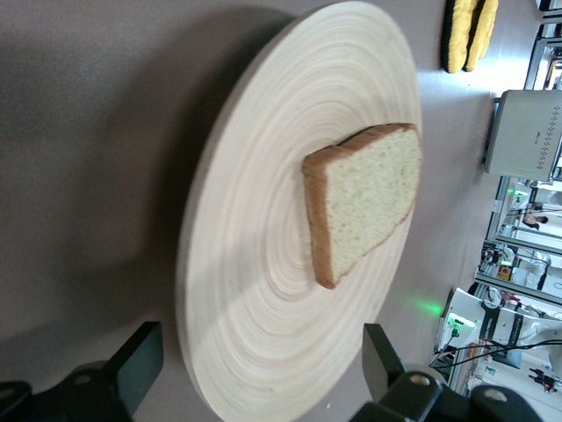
Operator: In this picture, how far from the camera is the point at (352, 130) (cm)? Reply in plain English.
Robot: Measured from the camera, the point at (352, 130) is 27.9 cm away.
Operator: Determine whether the point at (217, 361) or the point at (23, 183) is closer to the camera. Reply in plain English.
Robot: Between the point at (23, 183) and the point at (217, 361), the nearer to the camera turns out to be the point at (23, 183).
Operator: how far is it the point at (290, 357) to the point at (428, 156)
Answer in cm. Reply in plain English.
Robot: Taking depth into account, the point at (290, 357) and the point at (428, 156) are 41.4 cm apart.
